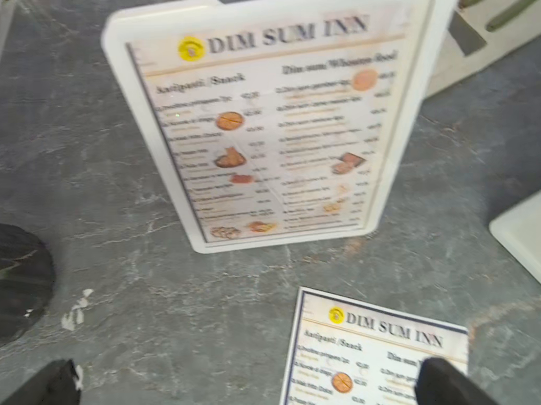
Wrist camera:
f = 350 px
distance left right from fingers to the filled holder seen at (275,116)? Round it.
right: 0.02 m
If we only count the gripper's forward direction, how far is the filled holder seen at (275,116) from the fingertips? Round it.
about 0.14 m
